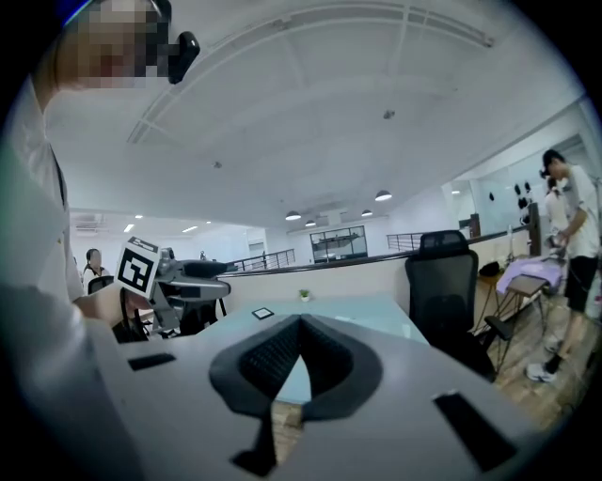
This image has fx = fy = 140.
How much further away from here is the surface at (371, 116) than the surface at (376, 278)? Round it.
Roughly 1.2 m.
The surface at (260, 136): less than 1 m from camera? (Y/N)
N
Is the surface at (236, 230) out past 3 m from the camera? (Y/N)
Y
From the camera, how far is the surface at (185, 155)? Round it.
Depth: 2.3 m.
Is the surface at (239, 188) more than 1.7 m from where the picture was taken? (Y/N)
Y
